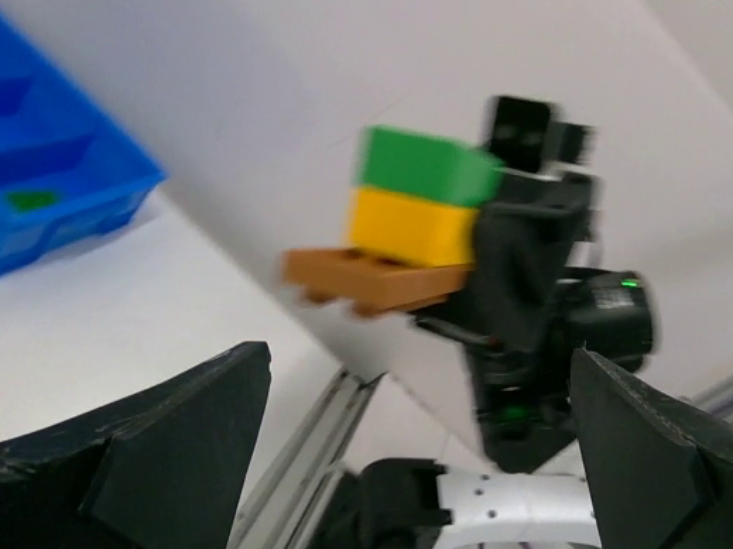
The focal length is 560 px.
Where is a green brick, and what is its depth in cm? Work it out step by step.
Location: (427, 167)
Edge pixels: (423, 198), (436, 138)
Apparent size = sqrt((436 - 423)^2 + (198 - 138)^2) = 61 px
Physical size ≈ 1.8 cm
Distance from the camera = focal length * physical size / apparent size = 560 * 1.8 / 61 = 16.5 cm
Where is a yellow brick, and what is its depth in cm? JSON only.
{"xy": [414, 230], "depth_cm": 16.8}
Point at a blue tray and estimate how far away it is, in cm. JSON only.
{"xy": [68, 179], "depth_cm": 60.5}
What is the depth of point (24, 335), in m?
0.469
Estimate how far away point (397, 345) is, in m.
0.777
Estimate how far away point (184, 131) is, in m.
0.711
